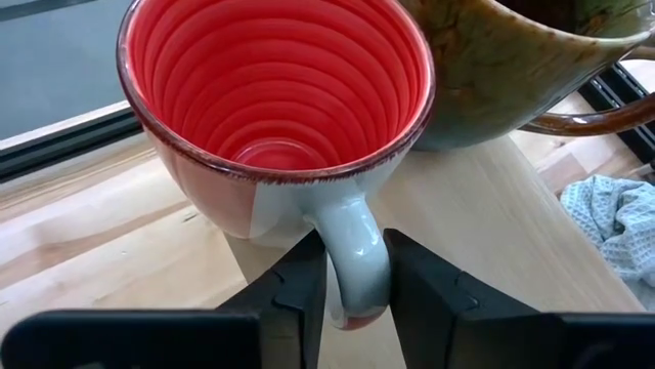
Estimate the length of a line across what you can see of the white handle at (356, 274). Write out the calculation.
Physical size ≈ 3.3 cm
Edges: (341, 202), (366, 322)
Size in pixels = √((366 − 341)² + (322 − 202)²) = 123 px
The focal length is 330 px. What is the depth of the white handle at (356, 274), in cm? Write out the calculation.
Distance = focal length × physical size / size in pixels = 330 × 3.3 / 123 = 8.9 cm
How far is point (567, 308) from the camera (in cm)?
19.5
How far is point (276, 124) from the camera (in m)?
0.151
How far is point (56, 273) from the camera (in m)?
0.280
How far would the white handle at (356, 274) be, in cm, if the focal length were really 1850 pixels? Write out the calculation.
Distance = focal length × physical size / size in pixels = 1850 × 3.3 / 123 = 49.6 cm
